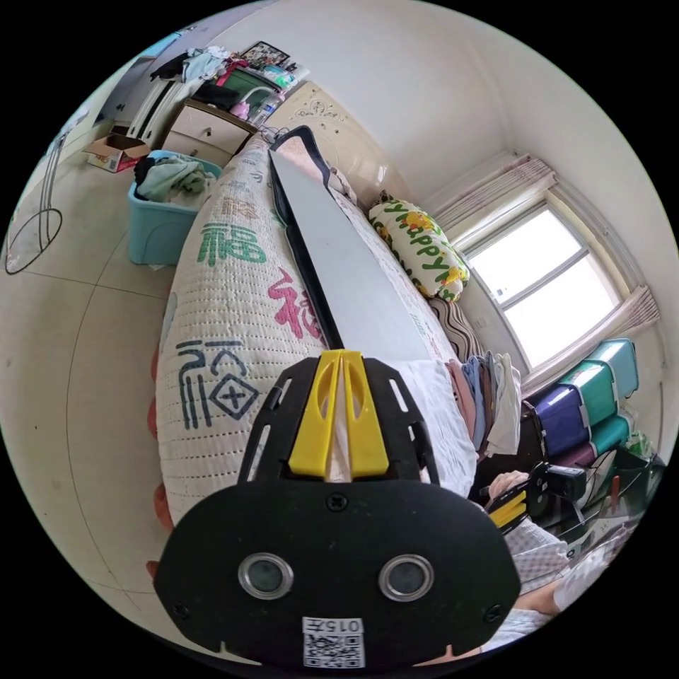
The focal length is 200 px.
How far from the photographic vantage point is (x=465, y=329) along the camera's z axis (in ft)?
4.271

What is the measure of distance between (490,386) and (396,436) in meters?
0.696

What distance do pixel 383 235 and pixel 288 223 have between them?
4.381ft

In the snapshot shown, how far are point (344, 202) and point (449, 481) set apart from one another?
4.711ft

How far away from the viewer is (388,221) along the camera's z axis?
4.387 ft

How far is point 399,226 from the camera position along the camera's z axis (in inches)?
51.62

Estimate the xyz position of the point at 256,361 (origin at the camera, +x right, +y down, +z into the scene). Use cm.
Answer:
(-6.7, 1.2, 14.9)

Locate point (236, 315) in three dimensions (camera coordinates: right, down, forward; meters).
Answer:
(-0.091, -0.026, 0.158)

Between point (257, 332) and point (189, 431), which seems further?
point (257, 332)

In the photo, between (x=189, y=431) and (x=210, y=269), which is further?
(x=210, y=269)

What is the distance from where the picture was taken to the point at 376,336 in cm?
31.9

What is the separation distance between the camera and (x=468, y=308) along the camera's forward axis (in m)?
1.515

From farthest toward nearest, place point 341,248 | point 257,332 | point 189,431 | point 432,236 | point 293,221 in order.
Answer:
point 432,236 → point 341,248 → point 293,221 → point 257,332 → point 189,431

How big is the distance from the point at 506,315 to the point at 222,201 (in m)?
2.087

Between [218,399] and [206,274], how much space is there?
0.408 ft

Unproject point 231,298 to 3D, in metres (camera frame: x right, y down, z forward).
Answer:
(-0.100, -0.043, 0.163)

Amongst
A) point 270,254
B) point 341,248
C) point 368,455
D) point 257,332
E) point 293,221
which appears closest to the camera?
point 368,455

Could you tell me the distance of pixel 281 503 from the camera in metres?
0.044

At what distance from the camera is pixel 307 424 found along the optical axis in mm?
75

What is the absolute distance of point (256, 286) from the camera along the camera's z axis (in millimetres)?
189

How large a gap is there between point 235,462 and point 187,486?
37mm

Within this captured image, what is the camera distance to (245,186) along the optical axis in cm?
30.6

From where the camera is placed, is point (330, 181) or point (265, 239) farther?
point (330, 181)
